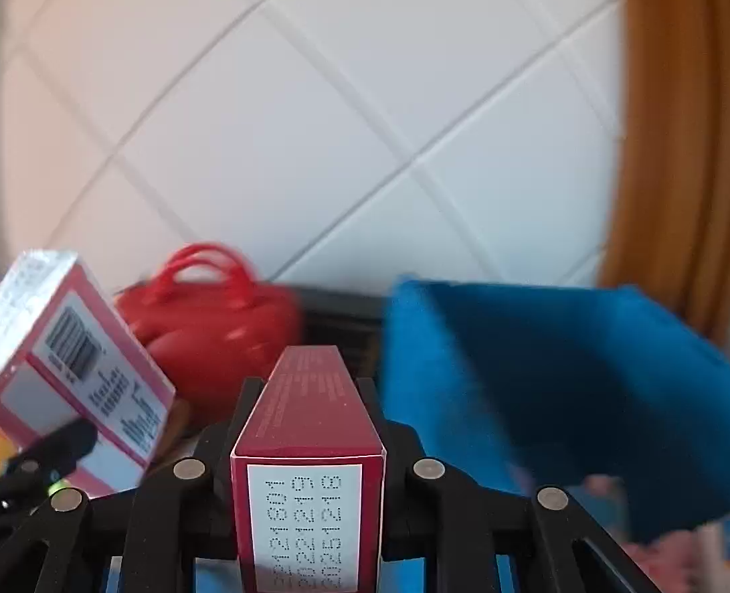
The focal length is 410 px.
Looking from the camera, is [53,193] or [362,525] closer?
[362,525]

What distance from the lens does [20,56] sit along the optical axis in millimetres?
546

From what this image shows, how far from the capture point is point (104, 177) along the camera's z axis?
67.8 centimetres

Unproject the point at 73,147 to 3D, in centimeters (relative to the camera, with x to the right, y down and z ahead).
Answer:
(-58.1, -30.1, 64.6)

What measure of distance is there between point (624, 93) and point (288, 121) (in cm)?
67.1

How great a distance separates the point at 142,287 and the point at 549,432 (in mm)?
691

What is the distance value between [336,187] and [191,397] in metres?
0.438

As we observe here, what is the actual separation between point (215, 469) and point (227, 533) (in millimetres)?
17

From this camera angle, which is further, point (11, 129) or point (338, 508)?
point (11, 129)

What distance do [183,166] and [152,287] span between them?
27.8cm

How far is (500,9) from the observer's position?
0.616 metres

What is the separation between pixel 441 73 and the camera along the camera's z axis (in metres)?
0.663

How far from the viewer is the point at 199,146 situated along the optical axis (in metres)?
0.679

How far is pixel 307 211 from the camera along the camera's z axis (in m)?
0.743

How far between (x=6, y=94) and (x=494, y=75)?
40.70 inches

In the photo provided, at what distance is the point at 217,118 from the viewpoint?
66.3cm

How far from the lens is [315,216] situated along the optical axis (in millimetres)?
747

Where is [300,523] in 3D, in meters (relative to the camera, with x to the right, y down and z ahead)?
(-0.010, 0.040, 0.064)

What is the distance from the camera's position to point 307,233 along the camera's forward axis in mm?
758

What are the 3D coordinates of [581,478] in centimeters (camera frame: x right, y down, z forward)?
(35.9, 29.4, 56.2)

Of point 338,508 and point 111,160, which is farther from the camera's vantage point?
point 111,160
